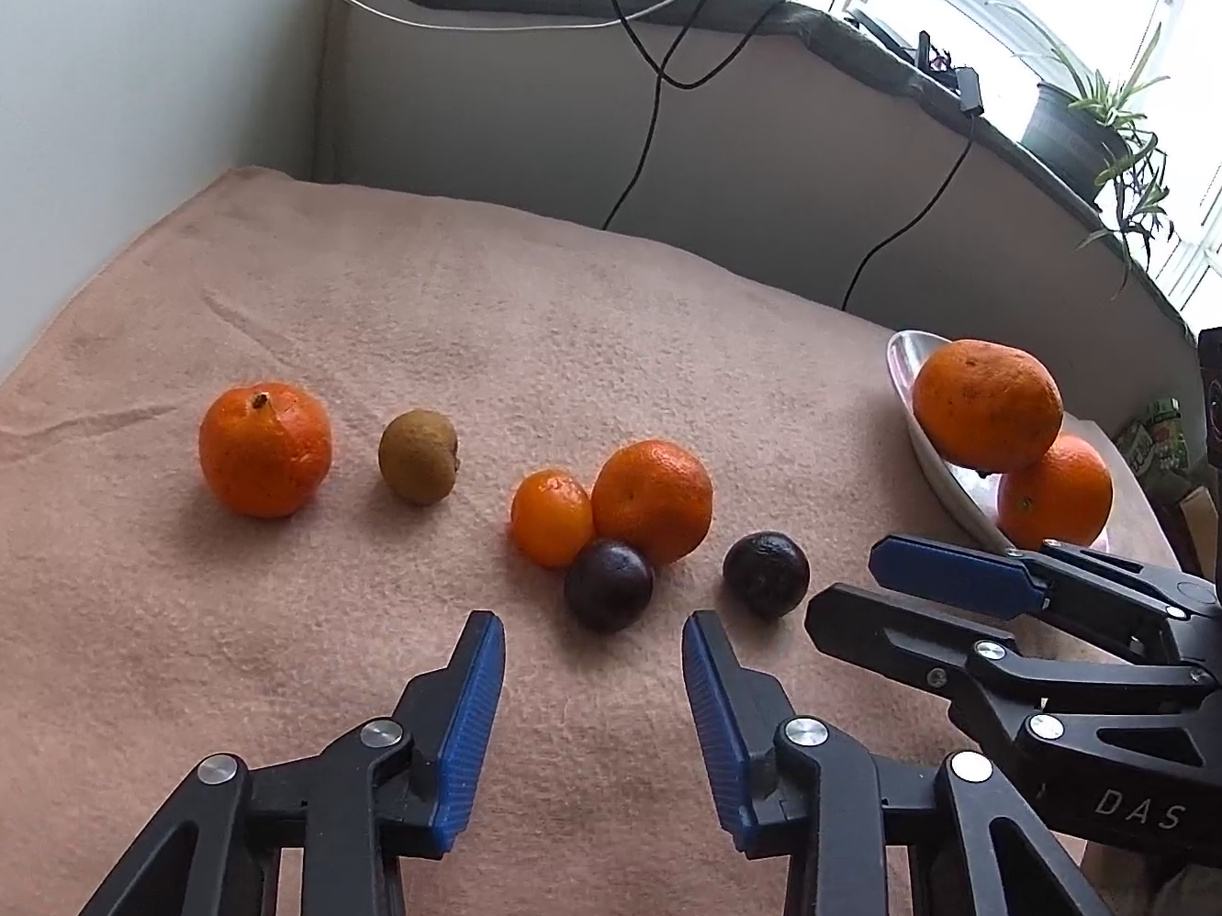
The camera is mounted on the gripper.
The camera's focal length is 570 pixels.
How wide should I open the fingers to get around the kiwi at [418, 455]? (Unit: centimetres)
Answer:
2.3 cm
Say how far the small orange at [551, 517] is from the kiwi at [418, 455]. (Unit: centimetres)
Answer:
4.1 cm
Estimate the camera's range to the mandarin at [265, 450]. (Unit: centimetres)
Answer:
12.9 cm
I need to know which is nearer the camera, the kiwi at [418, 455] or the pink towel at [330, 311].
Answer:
the kiwi
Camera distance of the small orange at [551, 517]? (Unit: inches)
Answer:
6.1 in
